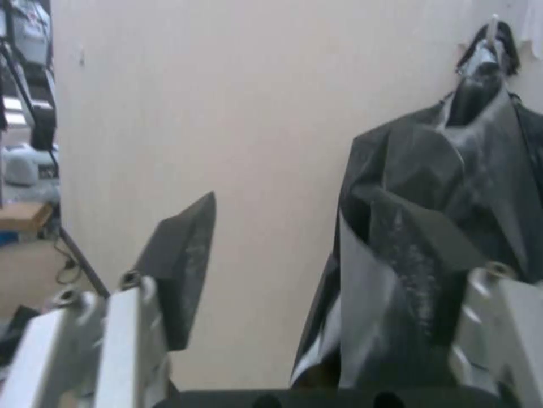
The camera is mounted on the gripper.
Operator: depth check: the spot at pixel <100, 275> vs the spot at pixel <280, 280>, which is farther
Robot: the spot at pixel <100, 275>
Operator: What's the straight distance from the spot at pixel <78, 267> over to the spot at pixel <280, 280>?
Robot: 122.7 centimeters
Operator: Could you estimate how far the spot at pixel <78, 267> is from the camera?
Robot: 128.2 centimeters
